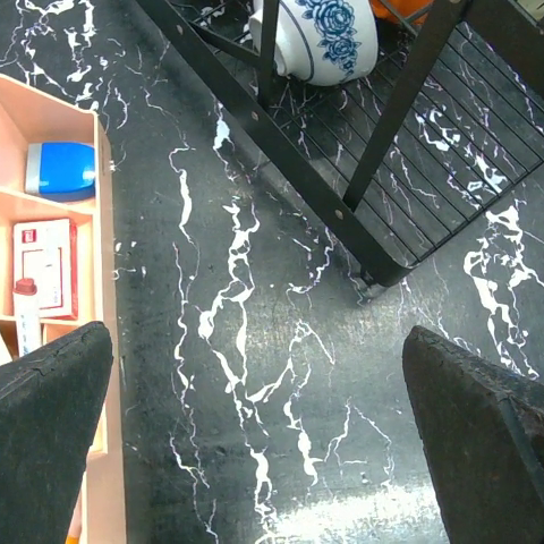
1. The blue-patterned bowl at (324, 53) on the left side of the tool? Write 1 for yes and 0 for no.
0
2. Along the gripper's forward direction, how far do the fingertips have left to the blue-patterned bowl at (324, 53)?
Still 26.0 cm.
